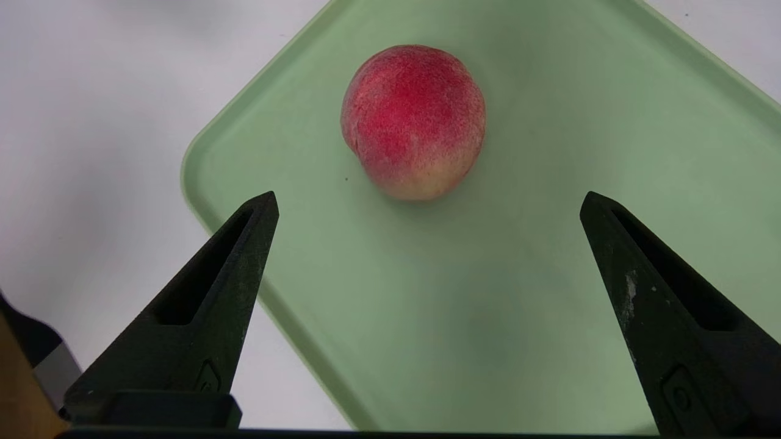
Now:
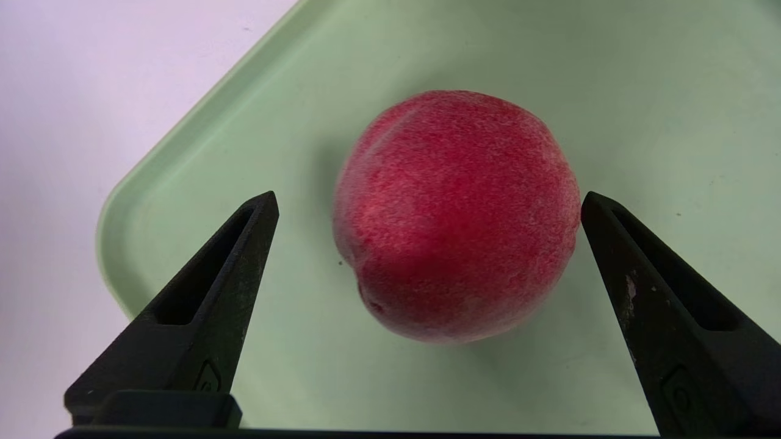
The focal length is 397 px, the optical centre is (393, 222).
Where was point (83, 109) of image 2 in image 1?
[170, 95]
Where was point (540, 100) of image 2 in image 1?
[473, 64]
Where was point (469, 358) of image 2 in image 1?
[436, 233]
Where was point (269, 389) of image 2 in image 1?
[299, 271]
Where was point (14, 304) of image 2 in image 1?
[117, 233]
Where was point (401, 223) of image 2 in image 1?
[376, 98]
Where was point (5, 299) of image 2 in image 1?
[110, 230]
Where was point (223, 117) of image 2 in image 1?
[267, 92]
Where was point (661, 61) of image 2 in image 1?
[546, 34]
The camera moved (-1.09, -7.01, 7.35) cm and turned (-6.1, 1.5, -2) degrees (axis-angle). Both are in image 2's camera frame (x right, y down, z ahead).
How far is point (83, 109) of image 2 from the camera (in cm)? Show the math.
Match in image 1: (170, 95)
Lens distortion: small
With the camera's turn undone = (170, 95) rotated by (6.1, -1.5, 2) degrees = (152, 36)
Disparity in y = 36 - 109 = -73 px
Pixels from centre = 36 - 222 = -186 px
Depth = (focal length * move down - pixels from centre * move ahead) / disparity = (397 * (-7.01) - (-186) * 7.35) / (-73) = (-2782.97 - (-1367.1)) / (-73) = -1415.87 / (-73) = 19.4 cm
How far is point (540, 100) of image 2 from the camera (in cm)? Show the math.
Match in image 1: (473, 64)
Lens distortion: small
With the camera's turn undone = (473, 64) rotated by (6.1, -1.5, 2) degrees = (472, 17)
Disparity in y = 17 - 100 = -83 px
Pixels from centre = 17 - 222 = -205 px
Depth = (focal length * move down - pixels from centre * move ahead) / disparity = (397 * (-7.01) - (-205) * 7.35) / (-83) = (-2782.97 - (-1506.75)) / (-83) = -1276.22 / (-83) = 15.4 cm
